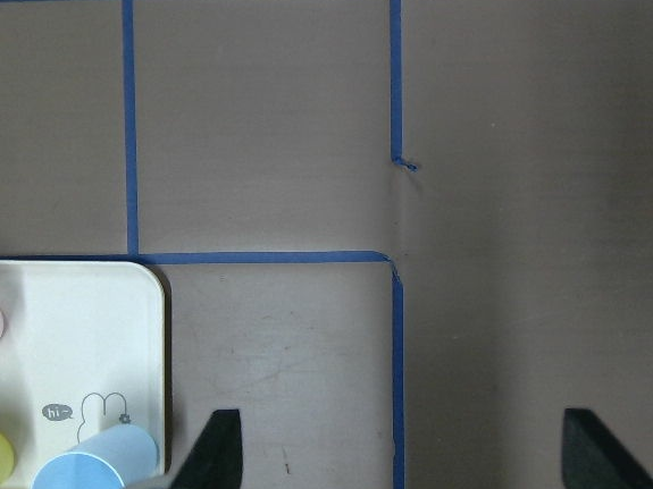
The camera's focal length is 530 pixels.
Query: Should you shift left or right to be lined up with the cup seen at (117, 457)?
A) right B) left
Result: B)
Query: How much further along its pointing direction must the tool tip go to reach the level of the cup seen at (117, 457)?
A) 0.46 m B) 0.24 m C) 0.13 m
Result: B)
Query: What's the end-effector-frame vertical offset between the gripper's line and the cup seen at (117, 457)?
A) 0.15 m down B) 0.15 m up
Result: A)
